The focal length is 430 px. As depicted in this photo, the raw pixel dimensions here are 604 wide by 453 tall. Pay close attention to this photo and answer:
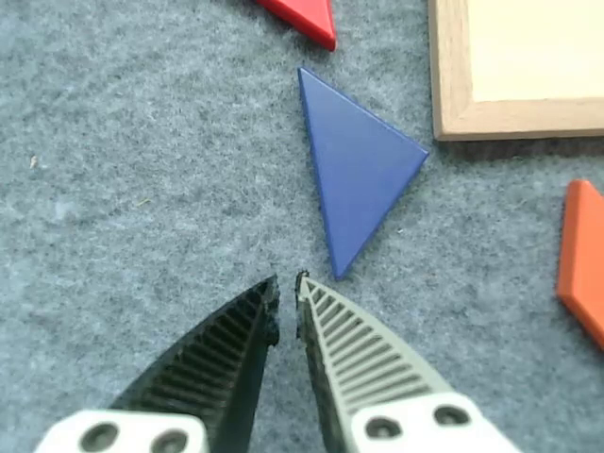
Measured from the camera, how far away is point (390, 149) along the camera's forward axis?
12.6 cm

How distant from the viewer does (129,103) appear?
139mm

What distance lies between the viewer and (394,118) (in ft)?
0.44

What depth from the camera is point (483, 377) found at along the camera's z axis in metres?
0.13

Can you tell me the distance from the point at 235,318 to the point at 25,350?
76 mm

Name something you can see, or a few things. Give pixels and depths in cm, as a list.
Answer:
- dark blue triangle [354, 174]: 12.6 cm

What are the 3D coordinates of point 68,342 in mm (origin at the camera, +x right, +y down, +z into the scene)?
(-74, 36, 135)

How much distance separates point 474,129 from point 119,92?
0.11 meters

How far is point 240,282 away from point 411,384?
0.07 m

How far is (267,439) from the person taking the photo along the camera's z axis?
5.16 inches

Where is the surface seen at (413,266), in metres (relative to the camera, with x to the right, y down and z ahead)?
(0.035, 0.012, 0.132)

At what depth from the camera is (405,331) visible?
131 mm

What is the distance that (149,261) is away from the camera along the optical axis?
13.6 centimetres

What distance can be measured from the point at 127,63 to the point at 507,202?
12.9 cm

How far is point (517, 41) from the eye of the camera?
0.13 meters
